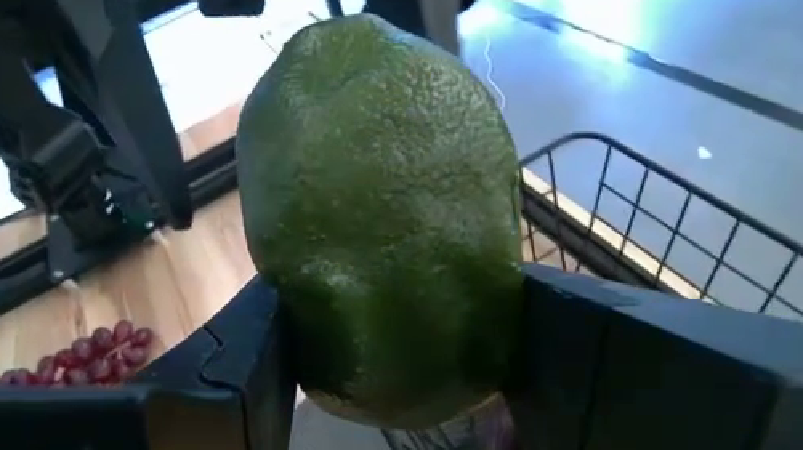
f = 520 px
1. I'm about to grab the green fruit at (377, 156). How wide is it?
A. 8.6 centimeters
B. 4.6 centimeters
B.
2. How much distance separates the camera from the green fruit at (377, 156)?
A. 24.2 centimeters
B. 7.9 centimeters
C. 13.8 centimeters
B.
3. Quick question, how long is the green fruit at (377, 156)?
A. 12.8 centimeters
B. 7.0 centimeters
B.
